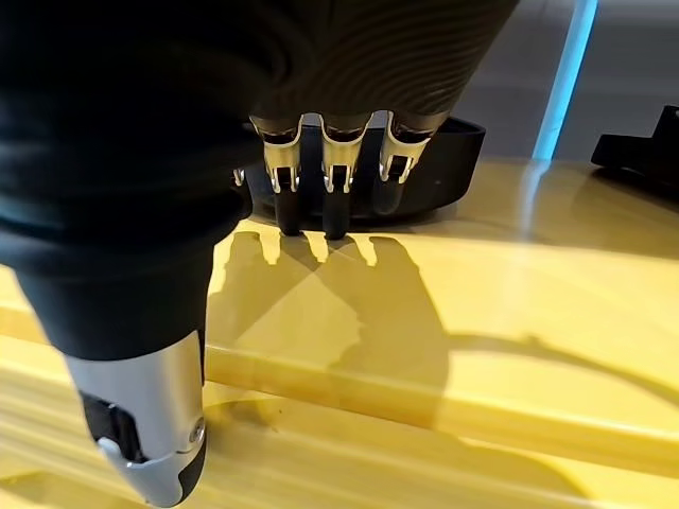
Input: Okay, point [647, 305] versus point [309, 25]: which one's closer to the camera?
Output: point [309, 25]
Input: How far does point [351, 100] lie from the point of view of this shot in centimeters?
Output: 8.1
Input: Distance from camera: which is greater, point [73, 443] or point [343, 262]?
Output: point [343, 262]
Input: depth from camera for point [240, 435]
Answer in centimeters.
Output: 9.2
Input: So is point [524, 429] further from the camera than 20 centimetres, would you say?
Output: No
